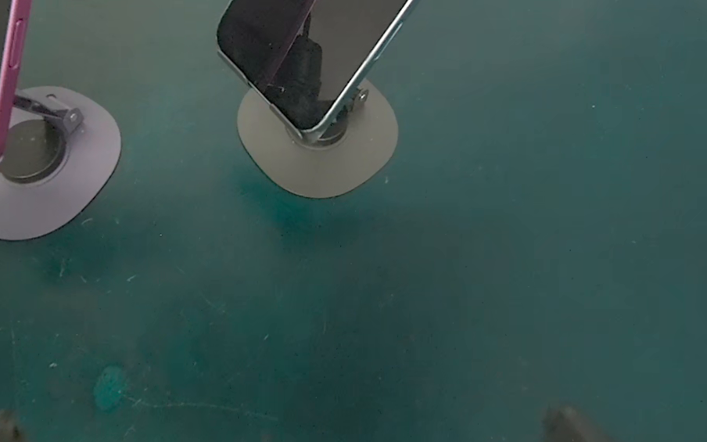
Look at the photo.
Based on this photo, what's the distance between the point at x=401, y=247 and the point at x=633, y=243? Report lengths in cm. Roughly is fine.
11 centimeters
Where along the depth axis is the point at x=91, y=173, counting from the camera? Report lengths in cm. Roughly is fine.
25 centimeters
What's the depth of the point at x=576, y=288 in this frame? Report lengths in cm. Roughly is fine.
26 centimeters
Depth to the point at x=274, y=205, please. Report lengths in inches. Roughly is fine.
10 inches
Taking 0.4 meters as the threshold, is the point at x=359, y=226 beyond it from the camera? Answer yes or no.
no
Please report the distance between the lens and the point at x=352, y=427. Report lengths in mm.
223 millimeters
